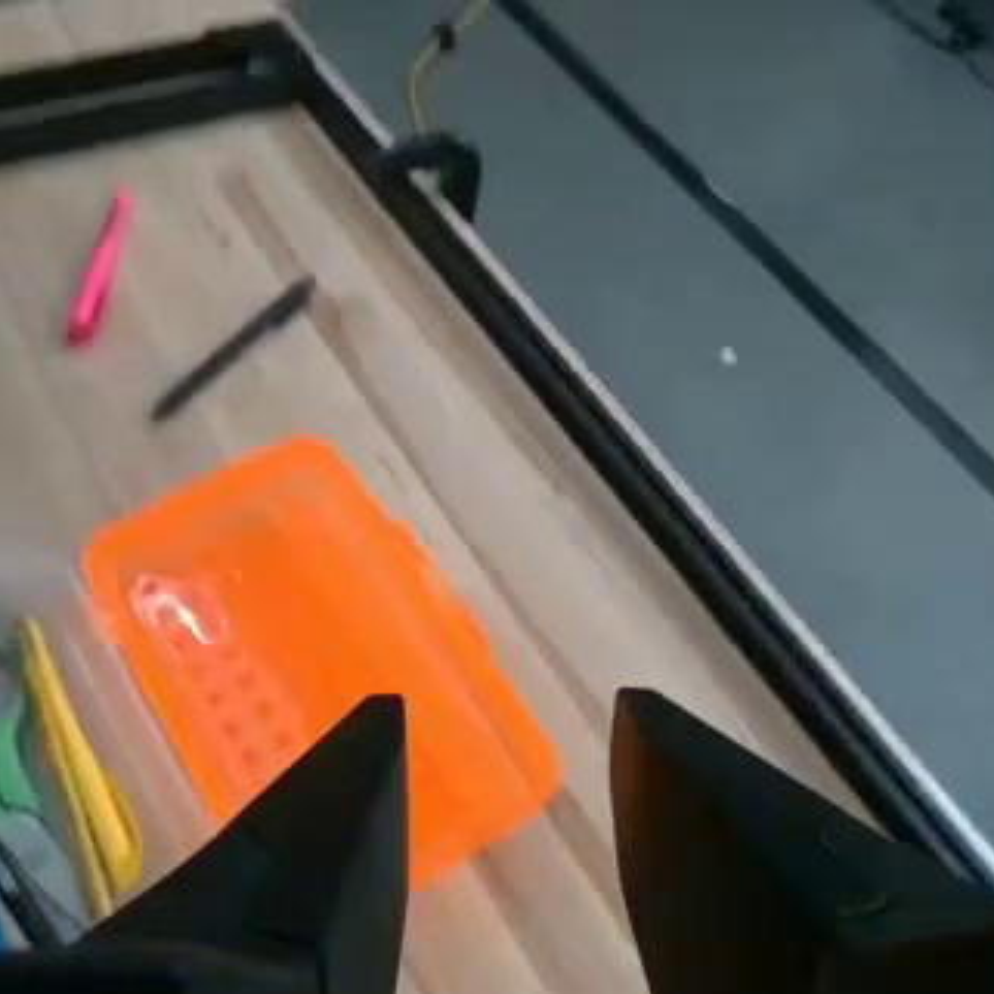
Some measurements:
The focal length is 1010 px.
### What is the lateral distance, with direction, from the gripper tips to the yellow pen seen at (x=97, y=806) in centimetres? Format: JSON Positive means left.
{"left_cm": 14.0}

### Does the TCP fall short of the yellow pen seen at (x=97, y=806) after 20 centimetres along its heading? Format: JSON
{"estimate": true}

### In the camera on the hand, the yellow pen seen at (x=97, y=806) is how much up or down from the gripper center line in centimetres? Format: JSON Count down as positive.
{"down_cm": 18.6}

